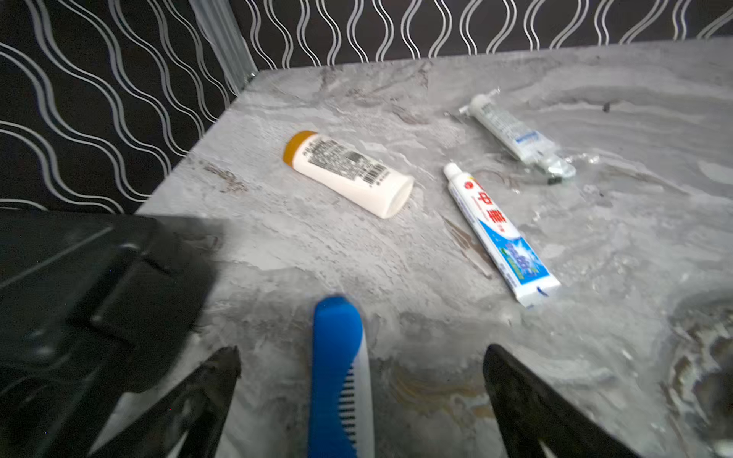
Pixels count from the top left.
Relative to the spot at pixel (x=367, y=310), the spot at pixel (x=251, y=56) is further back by 0.266 meters.
